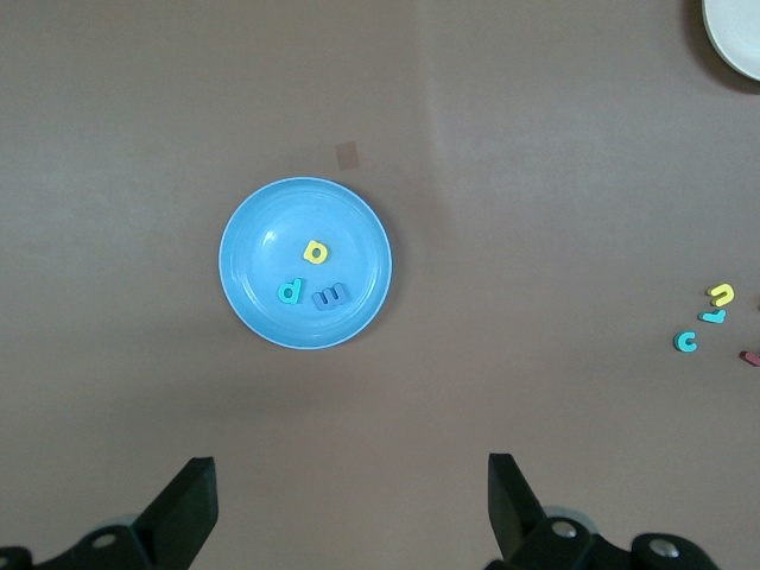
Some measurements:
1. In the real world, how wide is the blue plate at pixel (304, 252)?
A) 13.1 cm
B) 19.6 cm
B
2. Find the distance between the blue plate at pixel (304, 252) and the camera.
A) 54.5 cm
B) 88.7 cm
A
